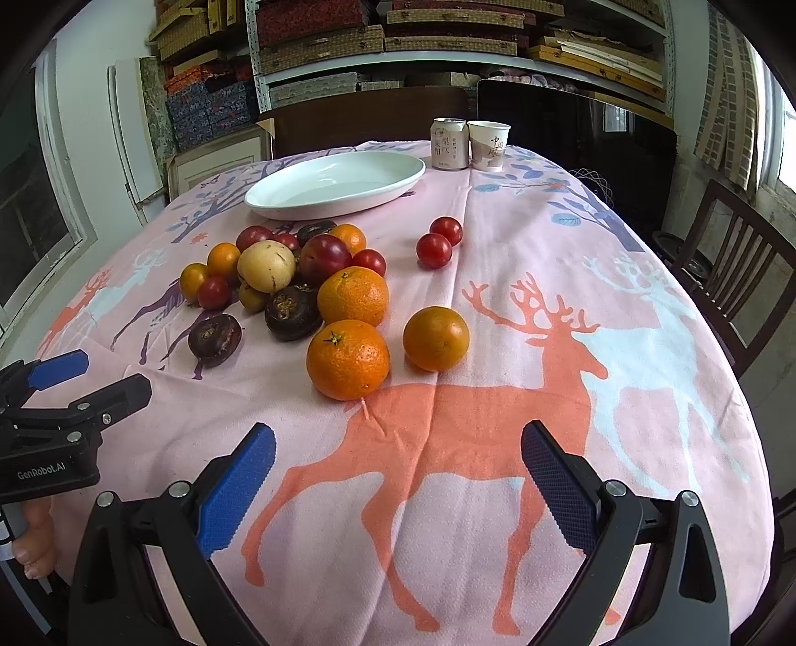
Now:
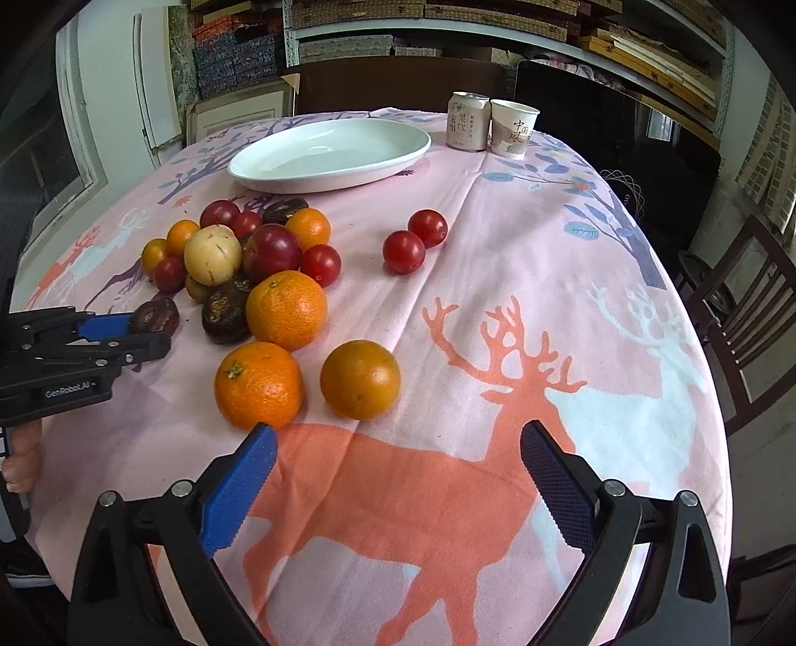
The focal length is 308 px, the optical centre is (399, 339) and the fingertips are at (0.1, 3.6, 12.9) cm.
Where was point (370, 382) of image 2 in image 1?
[451, 333]
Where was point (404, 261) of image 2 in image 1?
[437, 256]
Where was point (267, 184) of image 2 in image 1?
[290, 211]
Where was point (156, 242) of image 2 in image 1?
[195, 266]
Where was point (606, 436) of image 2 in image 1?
[627, 359]
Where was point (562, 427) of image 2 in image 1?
[592, 356]
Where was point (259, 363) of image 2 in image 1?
[356, 330]
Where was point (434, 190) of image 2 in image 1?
[437, 204]
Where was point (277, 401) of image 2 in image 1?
[376, 359]
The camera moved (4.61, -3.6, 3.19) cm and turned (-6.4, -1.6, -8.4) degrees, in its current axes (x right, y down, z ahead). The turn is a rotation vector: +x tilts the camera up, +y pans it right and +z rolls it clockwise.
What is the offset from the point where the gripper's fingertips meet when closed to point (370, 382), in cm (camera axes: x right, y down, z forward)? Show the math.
In image 1: (451, 333)
Lens distortion: small
Corrected for the turn = (451, 333) rotated by (6.4, 1.6, 8.4) degrees = (463, 307)
Parallax in x = 463 − 370 = 93 px
Pixels from centre = 463 − 399 = 64 px
Depth = (focal length × move right − pixels from centre × move ahead) / parallax = (308 × 4.61 − 64 × 3.19) / 93 = (1419.88 − 204.16) / 93 = 1215.72 / 93 = 13.1 cm
Right of the camera = (x − centre x) × depth / focal length = (370 − 399) × 13.1 / 308 = -1.2 cm
Down from the camera = (y − centre y) × depth / focal length = (382 − 339) × 13.1 / 308 = 1.8 cm
From the fingertips = (right, down, depth) − fingertips = (-1.2, 1.8, 13.1) − (0.1, 3.6, 12.9) = (-1.3, -1.8, 0.2) cm
Would the fingertips close on that exact spot? maybe
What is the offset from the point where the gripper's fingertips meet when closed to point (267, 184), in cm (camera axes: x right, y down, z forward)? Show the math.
In image 1: (290, 211)
Lens distortion: too large to triangulate
Estimated depth ≈ 25.4 cm
Right of the camera ≈ -13.0 cm
Down from the camera ≈ -15.2 cm
From the fingertips = (right, down, depth) − fingertips = (-13.0, -15.2, 25.4) − (0.1, 3.6, 12.9) = (-13.1, -18.8, 12.5) cm
Would the fingertips close on that exact spot? no
